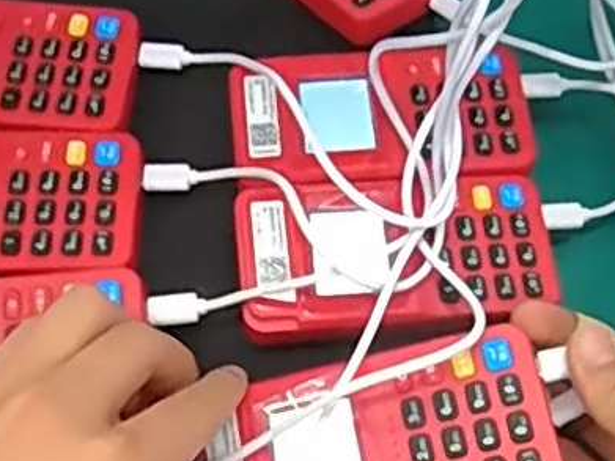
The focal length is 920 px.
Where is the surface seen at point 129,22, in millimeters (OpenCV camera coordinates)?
(-74, -86, 396)

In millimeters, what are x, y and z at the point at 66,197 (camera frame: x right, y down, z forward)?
(-90, -12, 355)

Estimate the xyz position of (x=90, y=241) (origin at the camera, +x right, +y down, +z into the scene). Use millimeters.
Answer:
(-80, 5, 347)

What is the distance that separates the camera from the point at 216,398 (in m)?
0.295

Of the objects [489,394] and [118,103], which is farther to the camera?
[118,103]

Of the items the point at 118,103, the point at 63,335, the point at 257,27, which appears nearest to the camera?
the point at 63,335

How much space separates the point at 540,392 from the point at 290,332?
9.2 cm

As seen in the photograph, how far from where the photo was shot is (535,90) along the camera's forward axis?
1.263 ft

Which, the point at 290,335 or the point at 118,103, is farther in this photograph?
the point at 118,103

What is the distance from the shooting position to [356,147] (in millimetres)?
366

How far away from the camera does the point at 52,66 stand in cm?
38.4

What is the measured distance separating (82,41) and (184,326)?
0.132 m

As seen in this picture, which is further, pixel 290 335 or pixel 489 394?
pixel 290 335

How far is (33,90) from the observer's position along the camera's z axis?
37.9cm

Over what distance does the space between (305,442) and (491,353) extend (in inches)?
2.73

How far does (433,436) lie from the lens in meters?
0.298

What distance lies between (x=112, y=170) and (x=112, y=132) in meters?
0.018

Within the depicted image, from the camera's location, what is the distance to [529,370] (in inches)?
11.89

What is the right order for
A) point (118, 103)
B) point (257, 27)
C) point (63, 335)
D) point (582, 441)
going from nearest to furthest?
point (63, 335), point (582, 441), point (118, 103), point (257, 27)

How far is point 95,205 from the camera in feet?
1.159

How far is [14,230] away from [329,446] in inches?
5.66

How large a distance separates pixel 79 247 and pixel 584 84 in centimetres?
21.6

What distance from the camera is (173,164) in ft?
1.217
